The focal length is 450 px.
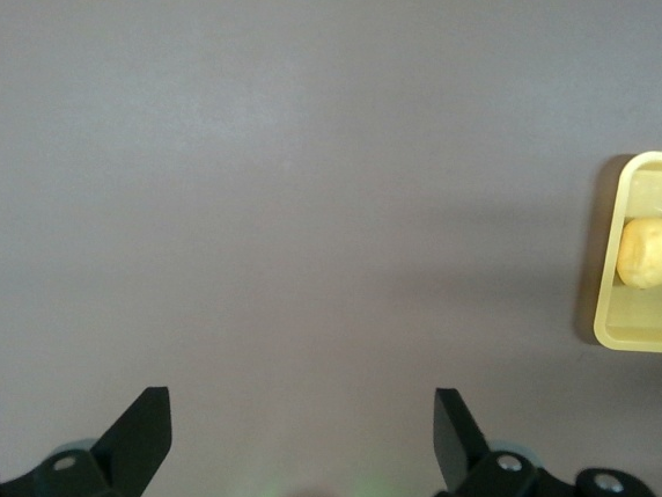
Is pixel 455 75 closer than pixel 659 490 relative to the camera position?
Yes

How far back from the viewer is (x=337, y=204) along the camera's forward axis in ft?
2.016

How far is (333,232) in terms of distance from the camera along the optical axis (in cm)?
62.3

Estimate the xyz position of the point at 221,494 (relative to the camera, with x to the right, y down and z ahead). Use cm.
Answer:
(-17.8, 39.8, 72.3)

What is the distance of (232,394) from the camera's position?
2.245 ft

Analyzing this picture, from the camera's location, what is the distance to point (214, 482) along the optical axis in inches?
28.35

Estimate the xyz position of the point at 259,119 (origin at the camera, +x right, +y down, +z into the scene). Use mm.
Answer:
(-95, -172, 600)

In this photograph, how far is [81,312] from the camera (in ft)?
2.220

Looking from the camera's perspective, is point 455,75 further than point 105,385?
No

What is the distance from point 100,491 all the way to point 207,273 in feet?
1.883

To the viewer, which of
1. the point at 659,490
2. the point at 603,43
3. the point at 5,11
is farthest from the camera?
the point at 659,490

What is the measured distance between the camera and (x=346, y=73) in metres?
0.580

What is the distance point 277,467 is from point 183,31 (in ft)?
2.133

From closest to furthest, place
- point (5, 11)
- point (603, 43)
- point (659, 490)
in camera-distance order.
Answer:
point (603, 43) < point (5, 11) < point (659, 490)

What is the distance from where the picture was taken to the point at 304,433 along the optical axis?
0.689 meters

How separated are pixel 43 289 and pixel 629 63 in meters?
0.866

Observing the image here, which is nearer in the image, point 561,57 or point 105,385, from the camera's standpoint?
point 561,57

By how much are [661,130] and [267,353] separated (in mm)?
607

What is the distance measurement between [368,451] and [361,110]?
19.77 inches

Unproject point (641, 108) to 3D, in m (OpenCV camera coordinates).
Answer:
(0.393, -0.177, 0.562)

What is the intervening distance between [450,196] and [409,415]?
0.329m

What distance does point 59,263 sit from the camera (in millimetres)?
664

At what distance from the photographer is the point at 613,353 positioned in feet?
2.059
